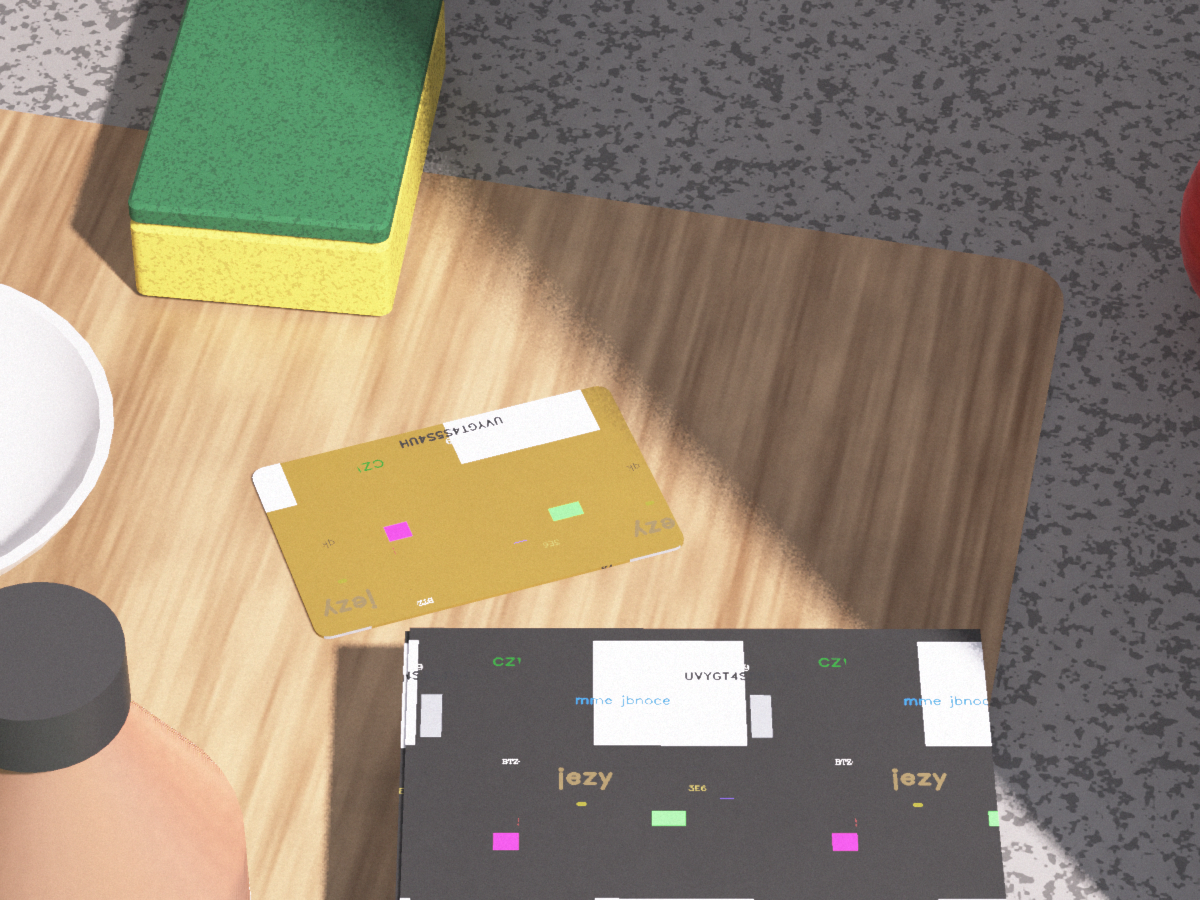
Compute the depth of the card at pixel (465, 511) in camera coordinates.
Answer:
Approximately 0.908 metres
depth from camera for the point at (696, 687)
Answer:
Approximately 0.834 metres
How far away does the point at (83, 399) sit from the point where this was shot?
Answer:
Approximately 0.906 metres
